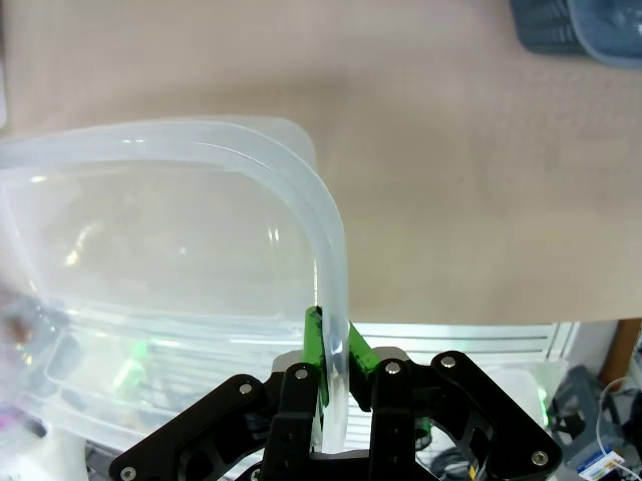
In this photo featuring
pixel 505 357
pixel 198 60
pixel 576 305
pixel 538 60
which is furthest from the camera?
pixel 505 357

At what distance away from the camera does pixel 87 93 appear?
0.317 m

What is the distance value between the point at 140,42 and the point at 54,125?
6.52 inches

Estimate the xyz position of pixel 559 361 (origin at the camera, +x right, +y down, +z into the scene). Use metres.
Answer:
(0.424, 0.203, 0.531)

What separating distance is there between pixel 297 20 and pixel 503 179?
22.7 cm

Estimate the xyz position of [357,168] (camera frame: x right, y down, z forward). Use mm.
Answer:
(32, -70, 314)

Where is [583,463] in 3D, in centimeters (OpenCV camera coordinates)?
(116.2, 95.9, 109.8)

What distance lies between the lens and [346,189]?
325 mm

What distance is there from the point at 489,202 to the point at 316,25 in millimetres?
218

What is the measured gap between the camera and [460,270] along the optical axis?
34.1cm

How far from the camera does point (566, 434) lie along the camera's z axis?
50.04 inches

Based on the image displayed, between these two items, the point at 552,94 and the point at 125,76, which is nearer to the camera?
the point at 552,94

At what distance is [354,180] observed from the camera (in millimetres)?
320

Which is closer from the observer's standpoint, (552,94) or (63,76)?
(552,94)

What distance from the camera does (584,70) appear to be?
0.235 metres

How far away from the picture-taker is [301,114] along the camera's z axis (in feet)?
0.986

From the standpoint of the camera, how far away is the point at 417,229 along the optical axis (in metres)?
0.330

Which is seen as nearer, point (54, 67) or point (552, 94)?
point (552, 94)

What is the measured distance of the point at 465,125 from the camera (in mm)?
282

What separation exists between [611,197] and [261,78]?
35.6cm

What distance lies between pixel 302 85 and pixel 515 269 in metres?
0.267

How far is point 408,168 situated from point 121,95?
0.296 metres

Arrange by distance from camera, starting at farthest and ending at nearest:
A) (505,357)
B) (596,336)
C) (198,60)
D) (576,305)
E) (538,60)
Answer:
(596,336)
(505,357)
(576,305)
(198,60)
(538,60)
